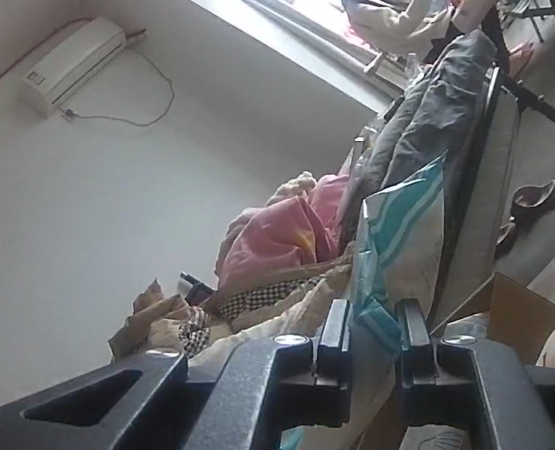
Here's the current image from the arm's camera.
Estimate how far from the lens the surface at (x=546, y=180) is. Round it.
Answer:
From the lens, the surface at (x=546, y=180) is about 1.7 metres away.
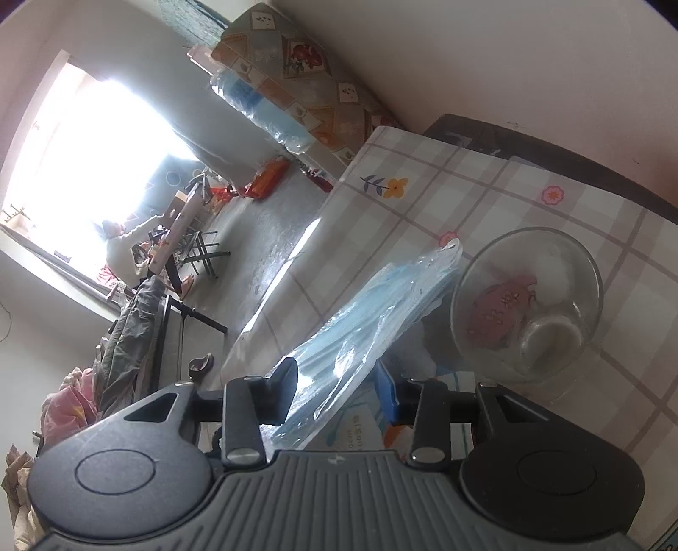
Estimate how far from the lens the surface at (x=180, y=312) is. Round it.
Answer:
From the lens, the surface at (x=180, y=312) is about 1.5 metres away.
